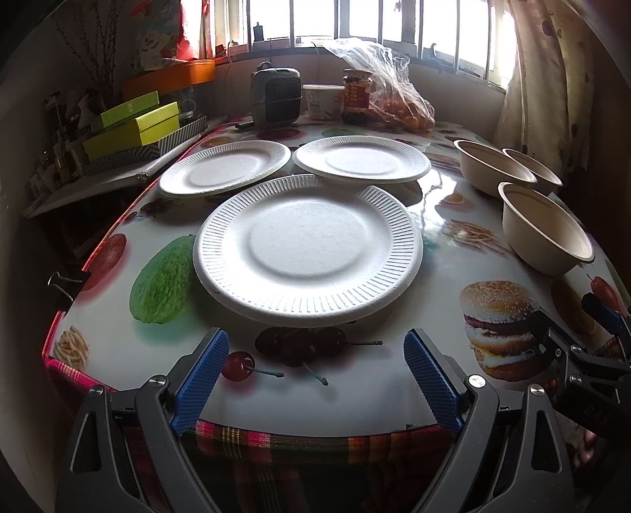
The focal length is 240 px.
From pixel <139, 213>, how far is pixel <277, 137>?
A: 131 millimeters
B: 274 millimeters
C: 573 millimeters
B
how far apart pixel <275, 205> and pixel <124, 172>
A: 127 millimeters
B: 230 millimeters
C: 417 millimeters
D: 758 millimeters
C
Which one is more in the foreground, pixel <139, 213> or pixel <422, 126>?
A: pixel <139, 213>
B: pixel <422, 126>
A
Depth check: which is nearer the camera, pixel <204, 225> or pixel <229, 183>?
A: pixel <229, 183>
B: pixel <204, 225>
B
